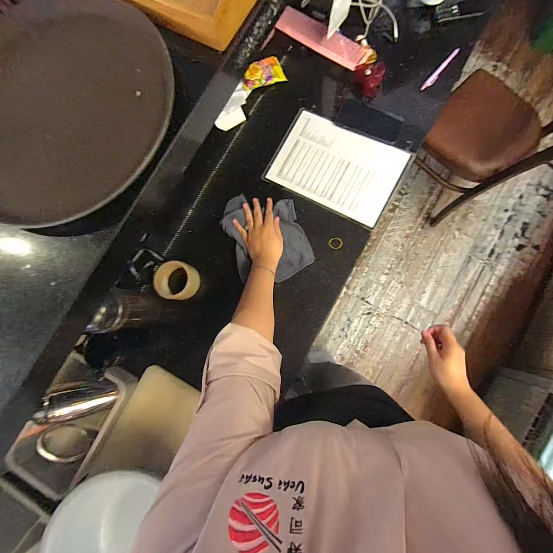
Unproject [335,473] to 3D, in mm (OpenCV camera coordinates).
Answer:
(53, 179, 222)

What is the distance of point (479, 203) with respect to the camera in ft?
4.644

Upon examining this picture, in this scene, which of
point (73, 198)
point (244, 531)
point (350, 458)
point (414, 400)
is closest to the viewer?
point (244, 531)

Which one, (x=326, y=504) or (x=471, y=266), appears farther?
(x=471, y=266)

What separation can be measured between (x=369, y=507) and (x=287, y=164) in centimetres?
65.0

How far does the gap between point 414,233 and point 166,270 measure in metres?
1.384

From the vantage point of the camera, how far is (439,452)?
0.228 metres

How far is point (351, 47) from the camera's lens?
0.634 m

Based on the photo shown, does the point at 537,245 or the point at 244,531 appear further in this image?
the point at 537,245

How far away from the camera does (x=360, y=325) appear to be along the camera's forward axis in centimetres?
140.1

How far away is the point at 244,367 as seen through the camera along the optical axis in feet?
1.070

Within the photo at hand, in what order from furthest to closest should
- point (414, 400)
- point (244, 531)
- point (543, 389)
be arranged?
point (414, 400) > point (543, 389) > point (244, 531)

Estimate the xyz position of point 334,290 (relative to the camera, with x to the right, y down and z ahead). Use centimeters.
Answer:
(13.7, 3.3, 57.9)

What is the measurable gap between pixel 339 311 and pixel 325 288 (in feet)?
2.928

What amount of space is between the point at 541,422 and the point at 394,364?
553 mm

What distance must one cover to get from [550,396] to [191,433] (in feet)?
4.487

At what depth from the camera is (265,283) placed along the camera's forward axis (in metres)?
0.499

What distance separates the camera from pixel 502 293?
1356mm

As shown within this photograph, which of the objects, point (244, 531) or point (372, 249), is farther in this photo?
point (372, 249)

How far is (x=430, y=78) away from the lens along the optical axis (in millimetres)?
616

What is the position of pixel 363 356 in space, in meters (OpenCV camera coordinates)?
(0.489, 0.449, 1.375)

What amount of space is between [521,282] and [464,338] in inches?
18.25

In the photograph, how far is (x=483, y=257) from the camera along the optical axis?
55.23 inches
